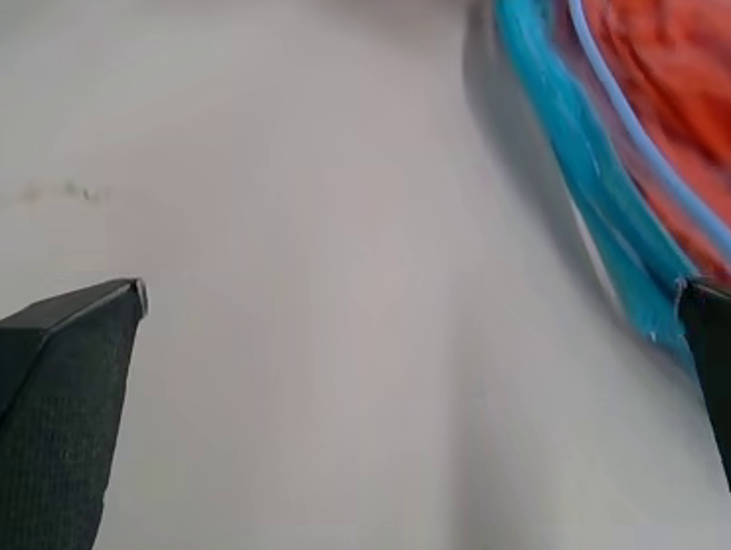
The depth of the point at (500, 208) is 217 millimetres.
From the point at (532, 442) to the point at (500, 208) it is 71 millimetres.
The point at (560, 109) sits 218 millimetres from the camera.
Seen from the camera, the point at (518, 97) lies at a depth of 248 millimetres.
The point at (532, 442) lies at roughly 172 millimetres from the camera.
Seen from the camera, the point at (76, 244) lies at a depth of 203 millimetres.
